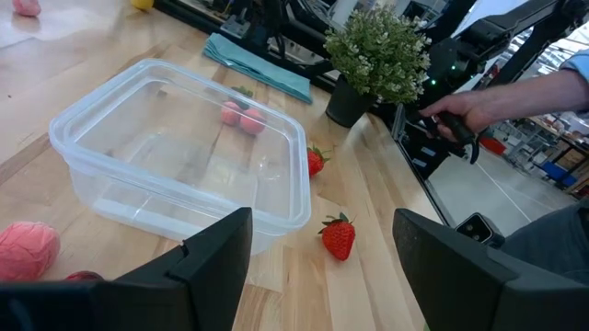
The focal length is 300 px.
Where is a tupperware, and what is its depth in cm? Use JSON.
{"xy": [185, 74], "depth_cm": 31.0}
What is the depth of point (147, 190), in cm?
18.8
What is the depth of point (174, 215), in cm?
22.3
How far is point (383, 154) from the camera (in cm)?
58.3
